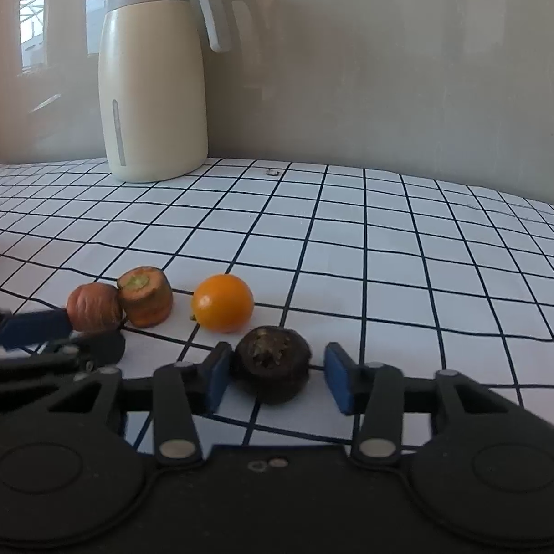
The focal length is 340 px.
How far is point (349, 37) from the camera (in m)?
0.340
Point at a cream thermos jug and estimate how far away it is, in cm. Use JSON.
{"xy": [151, 63], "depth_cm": 29.9}
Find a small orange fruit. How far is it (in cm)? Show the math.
Pixel: (222, 304)
Edges: (195, 292), (251, 314)
Apparent size = √((251 - 195)² + (314 - 292)²) = 60 px
Real size ≈ 3.3 cm
Distance = focal length · real size / apparent size = 340 · 3.3 / 60 = 18.7 cm
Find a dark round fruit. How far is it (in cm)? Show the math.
Pixel: (273, 355)
Edges: (246, 335), (301, 388)
Apparent size = √((301 - 246)² + (388 - 335)²) = 76 px
Real size ≈ 3.6 cm
Distance = focal length · real size / apparent size = 340 · 3.6 / 76 = 16.1 cm
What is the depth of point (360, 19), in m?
0.323
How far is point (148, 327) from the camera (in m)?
0.194
